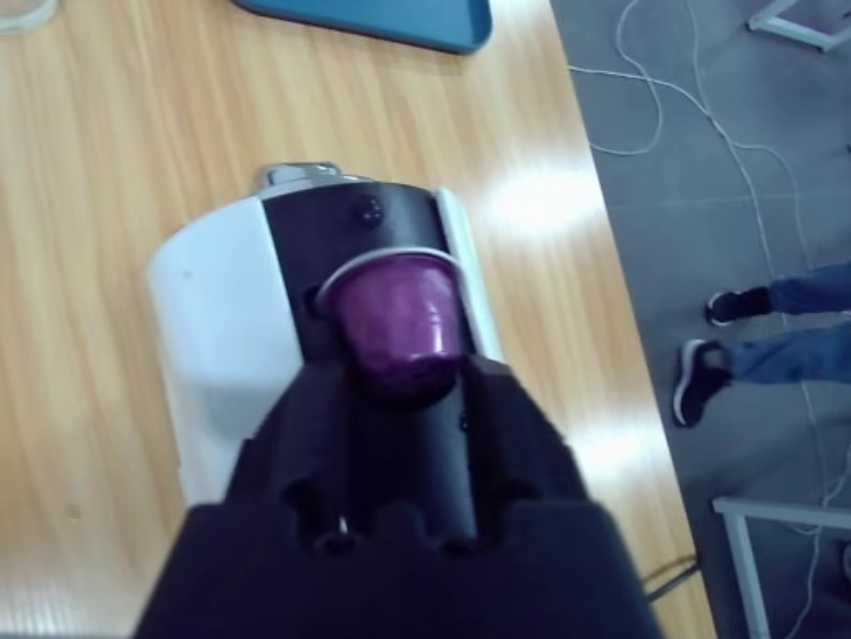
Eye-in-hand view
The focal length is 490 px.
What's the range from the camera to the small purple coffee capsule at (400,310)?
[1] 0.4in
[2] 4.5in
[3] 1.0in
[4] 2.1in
[2] 4.5in
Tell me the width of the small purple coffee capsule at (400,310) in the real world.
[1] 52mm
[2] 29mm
[2] 29mm
